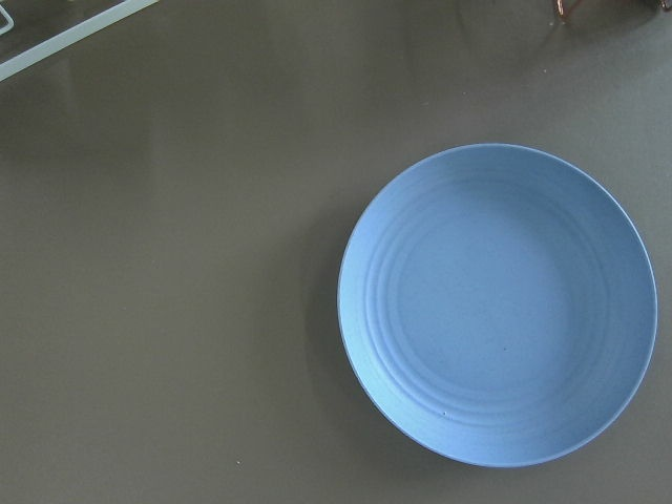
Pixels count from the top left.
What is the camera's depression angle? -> About 83 deg.
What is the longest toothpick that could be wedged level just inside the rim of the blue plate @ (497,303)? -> About 21.4 cm.
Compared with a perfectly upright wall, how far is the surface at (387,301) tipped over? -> About 78 deg.
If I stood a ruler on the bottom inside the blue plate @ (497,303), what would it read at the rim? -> About 2.4 cm.
